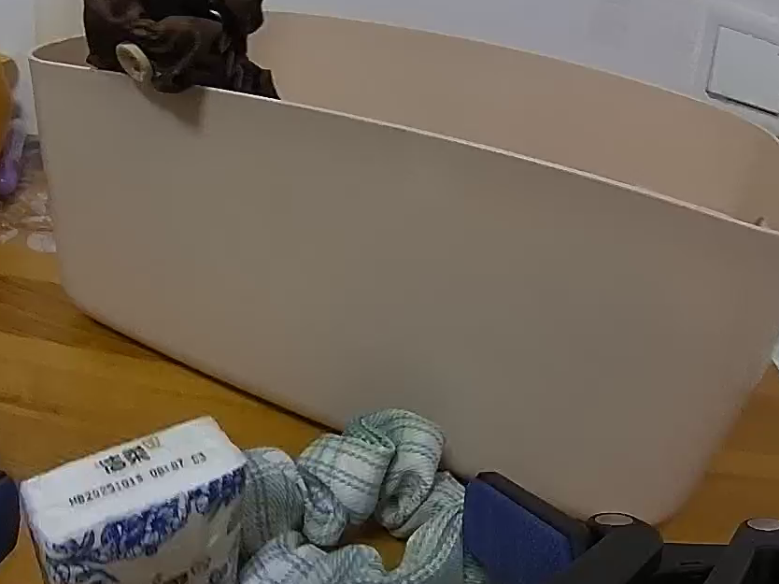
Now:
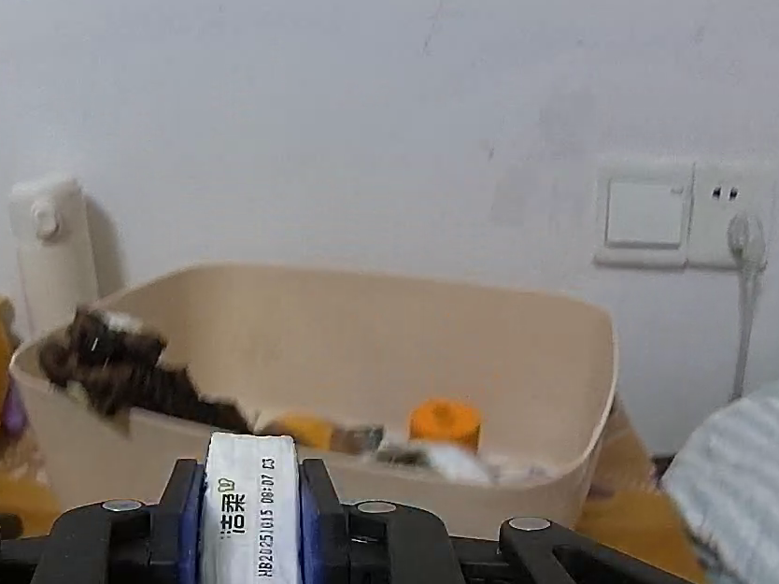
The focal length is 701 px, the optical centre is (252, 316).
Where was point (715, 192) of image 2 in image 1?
out of view
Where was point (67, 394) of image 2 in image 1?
[115, 66]
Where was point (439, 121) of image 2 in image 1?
out of view
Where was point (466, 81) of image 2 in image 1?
out of view
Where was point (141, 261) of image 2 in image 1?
hidden
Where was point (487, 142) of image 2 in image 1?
out of view
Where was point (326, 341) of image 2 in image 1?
[408, 117]
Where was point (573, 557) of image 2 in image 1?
on the gripper
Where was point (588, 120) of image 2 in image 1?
out of view
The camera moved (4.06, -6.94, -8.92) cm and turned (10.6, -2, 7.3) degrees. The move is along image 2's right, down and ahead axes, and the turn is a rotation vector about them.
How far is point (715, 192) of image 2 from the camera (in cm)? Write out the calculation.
Same point in image 1: out of view, so can't triangulate
Estimated depth ~ 48.8 cm
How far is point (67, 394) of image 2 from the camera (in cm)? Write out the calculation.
Same point in image 1: (115, 66)
Lens distortion: too large to triangulate
Estimated depth ~ 31.8 cm
